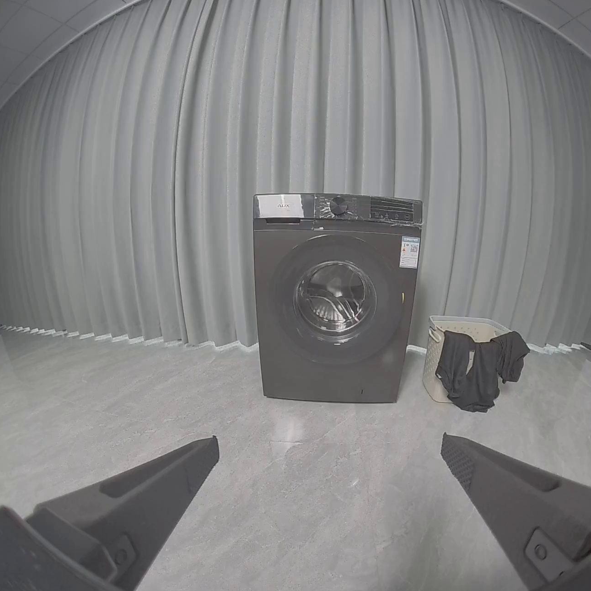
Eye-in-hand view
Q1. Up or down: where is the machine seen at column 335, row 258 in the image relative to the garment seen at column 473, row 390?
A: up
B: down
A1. A

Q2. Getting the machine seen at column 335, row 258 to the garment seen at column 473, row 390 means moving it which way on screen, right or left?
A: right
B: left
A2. A

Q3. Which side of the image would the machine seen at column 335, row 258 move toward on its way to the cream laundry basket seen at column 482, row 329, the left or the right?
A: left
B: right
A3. B

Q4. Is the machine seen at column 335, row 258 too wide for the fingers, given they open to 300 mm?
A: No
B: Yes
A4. B

